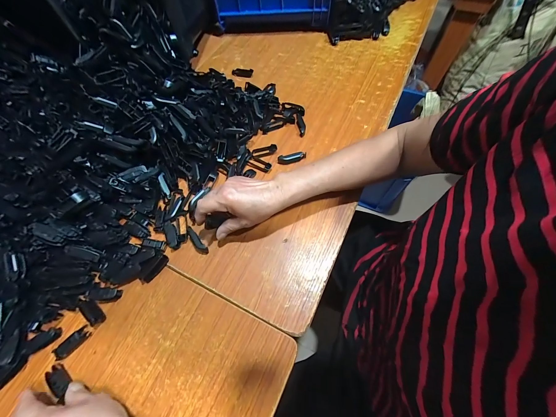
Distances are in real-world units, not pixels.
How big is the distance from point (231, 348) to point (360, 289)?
25.6 centimetres

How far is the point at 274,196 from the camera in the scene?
34.3 centimetres

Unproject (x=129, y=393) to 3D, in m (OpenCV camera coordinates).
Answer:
(-0.197, 0.246, 0.311)

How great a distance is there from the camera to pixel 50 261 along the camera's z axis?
358 millimetres

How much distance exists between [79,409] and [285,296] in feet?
0.854

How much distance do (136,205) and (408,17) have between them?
2.743 ft

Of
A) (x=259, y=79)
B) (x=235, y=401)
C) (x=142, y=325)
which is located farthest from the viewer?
(x=259, y=79)

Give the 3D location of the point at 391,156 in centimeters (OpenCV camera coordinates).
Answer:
(17.3, -7.9, 35.8)

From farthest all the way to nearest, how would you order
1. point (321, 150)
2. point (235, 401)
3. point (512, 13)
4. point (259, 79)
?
point (512, 13) → point (259, 79) → point (321, 150) → point (235, 401)

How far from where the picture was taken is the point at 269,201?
1.117 ft

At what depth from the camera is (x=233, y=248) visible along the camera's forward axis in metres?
0.390

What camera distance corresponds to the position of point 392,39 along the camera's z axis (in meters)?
0.614

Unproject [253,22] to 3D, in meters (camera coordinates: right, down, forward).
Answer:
(-0.066, -0.504, 0.633)

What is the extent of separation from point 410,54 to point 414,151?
39.0cm

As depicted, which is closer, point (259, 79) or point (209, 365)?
point (209, 365)

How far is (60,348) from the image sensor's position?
0.325m

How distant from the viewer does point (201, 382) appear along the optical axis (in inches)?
12.29

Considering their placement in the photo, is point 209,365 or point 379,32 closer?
point 209,365

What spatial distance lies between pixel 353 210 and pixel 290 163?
0.490 feet

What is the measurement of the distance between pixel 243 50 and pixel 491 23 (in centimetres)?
92.6

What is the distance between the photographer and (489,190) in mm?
231

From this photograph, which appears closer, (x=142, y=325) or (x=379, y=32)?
(x=142, y=325)

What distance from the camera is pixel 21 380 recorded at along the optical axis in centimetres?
32.2
